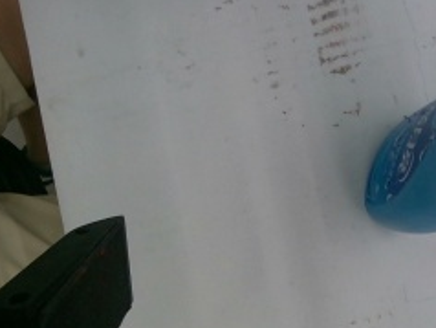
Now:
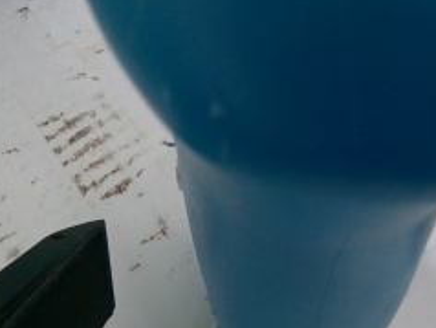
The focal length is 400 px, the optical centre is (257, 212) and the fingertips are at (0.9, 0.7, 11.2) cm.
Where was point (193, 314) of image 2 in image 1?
[356, 164]
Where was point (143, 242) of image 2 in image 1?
[344, 113]
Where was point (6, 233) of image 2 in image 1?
[272, 70]
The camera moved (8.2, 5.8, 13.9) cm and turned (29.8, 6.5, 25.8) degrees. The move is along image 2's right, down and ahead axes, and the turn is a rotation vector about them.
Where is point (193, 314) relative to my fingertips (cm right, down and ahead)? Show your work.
Same point in image 1: (356, 164)
Lens distortion: small
Without the rotation = (356, 164) rotated by (-29.8, -6.5, -25.8) degrees = (330, 342)
Disparity in x = 330 − 193 = 137 px
Pixels from centre = 330 − 257 = 73 px
Depth = (focal length × move right − pixels from centre × move ahead) / disparity = (400 × 8.2 − 73 × 13.9) / 137 = (3280 − 1014.7) / 137 = 2265.3 / 137 = 16.5 cm
Right of the camera = (x − centre x) × depth / focal length = (193 − 257) × 16.5 / 400 = -2.6 cm
Down from the camera = (y − centre y) × depth / focal length = (314 − 212) × 16.5 / 400 = 4.2 cm
Offset = (right, down, depth) − fingertips = (-2.6, 4.2, 16.5) − (0.9, 0.7, 11.2) = (-3.5, 3.5, 5.3) cm
Would the fingertips close on that exact spot? no
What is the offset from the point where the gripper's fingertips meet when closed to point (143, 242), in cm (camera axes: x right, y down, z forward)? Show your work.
Same point in image 1: (344, 113)
Lens distortion: small
Without the rotation = (344, 113) rotated by (-29.8, -6.5, -25.8) degrees = (293, 301)
Disparity in x = 293 − 143 = 150 px
Pixels from centre = 293 − 257 = 36 px
Depth = (focal length × move right − pixels from centre × move ahead) / disparity = (400 × 8.2 − 36 × 13.9) / 150 = (3280 − 500.4) / 150 = 2779.6 / 150 = 18.5 cm
Right of the camera = (x − centre x) × depth / focal length = (143 − 257) × 18.5 / 400 = -5.3 cm
Down from the camera = (y − centre y) × depth / focal length = (242 − 212) × 18.5 / 400 = 1.4 cm
Offset = (right, down, depth) − fingertips = (-5.3, 1.4, 18.5) − (0.9, 0.7, 11.2) = (-6.2, 0.7, 7.3) cm
Would the fingertips close on that exact spot? no
